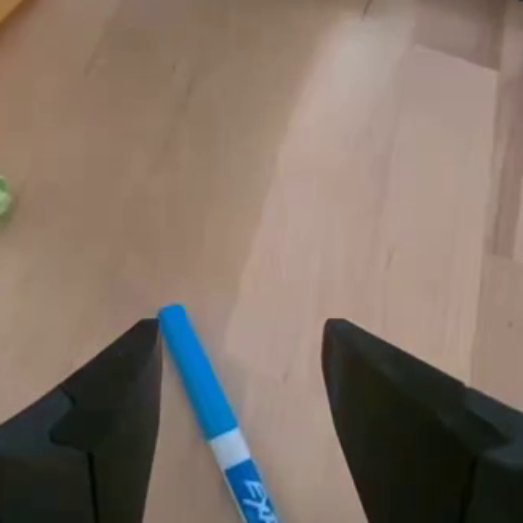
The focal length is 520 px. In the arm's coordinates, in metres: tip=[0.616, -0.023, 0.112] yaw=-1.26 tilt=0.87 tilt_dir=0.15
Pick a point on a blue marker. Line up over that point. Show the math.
Blue marker: at (211, 407)
Spot straight below the gripper: (173, 427)
Offset right in the picture ≈ 0.011 m
Offset up in the picture ≈ 0.005 m
Picture right, in the arm's axes = (cos(yaw), sin(yaw)) = (cos(-1.26), sin(-1.26)) = (0.306, -0.952)
Picture up, in the arm's axes = (-sin(yaw), cos(yaw)) = (0.952, 0.306)
Move = offset right · picture right + offset up · picture up = 0.011 · (0.306, -0.952) + 0.005 · (0.952, 0.306) = (0.008, -0.009) m
Target = tip + move = (0.616, -0.023) + (0.008, -0.009) = (0.624, -0.032) m
Length of the move = √(0.008² + (-0.009)²) = 0.012 m
Lined up already (within 0.02 m)? 0.012 < 0.02, so yes
